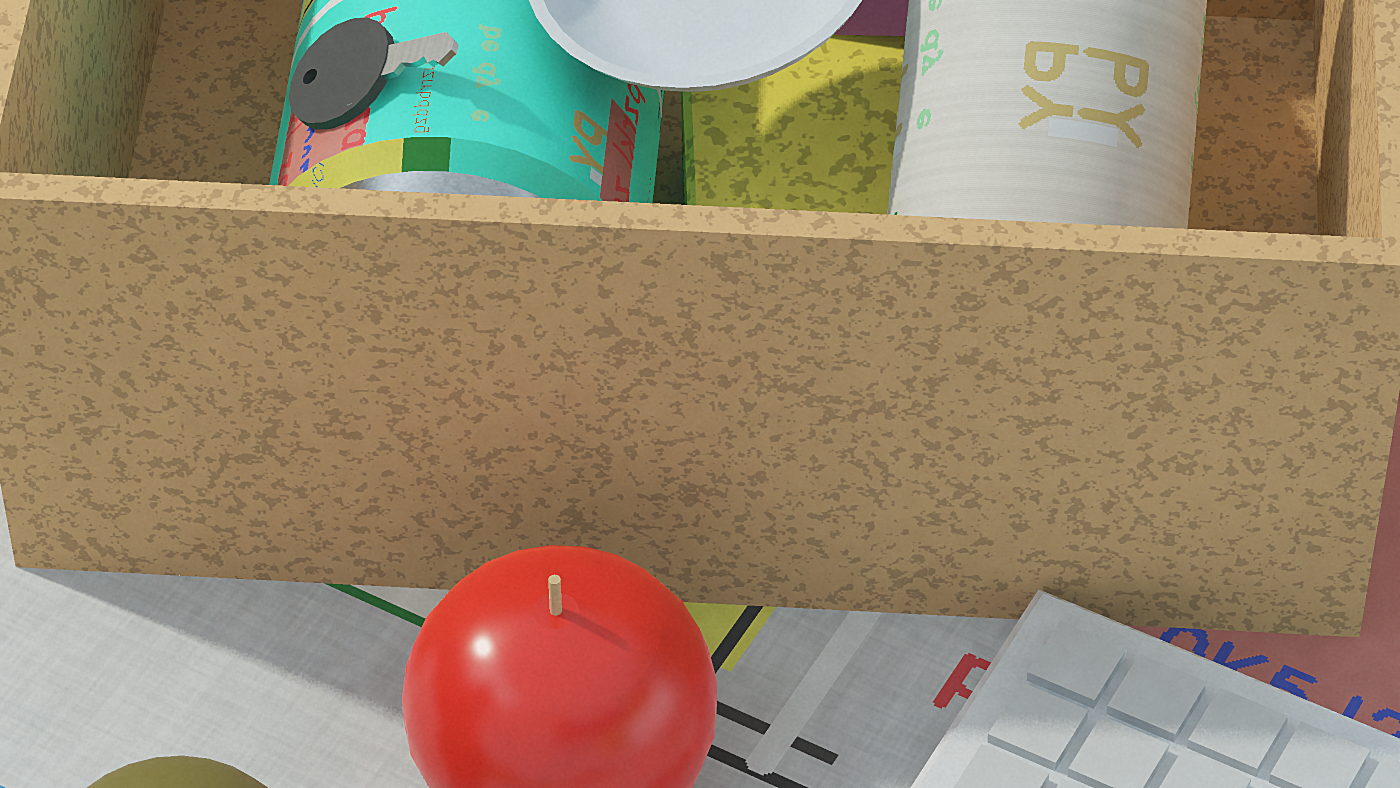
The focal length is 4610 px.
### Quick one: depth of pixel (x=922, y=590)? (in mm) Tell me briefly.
Looks like 1017 mm.

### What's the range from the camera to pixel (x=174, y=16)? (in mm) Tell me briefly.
The camera is 1147 mm from pixel (x=174, y=16).

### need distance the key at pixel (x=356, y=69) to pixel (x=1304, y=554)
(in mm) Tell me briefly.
Estimated: 232 mm.

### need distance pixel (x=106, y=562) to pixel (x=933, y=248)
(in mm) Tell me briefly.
About 215 mm apart.

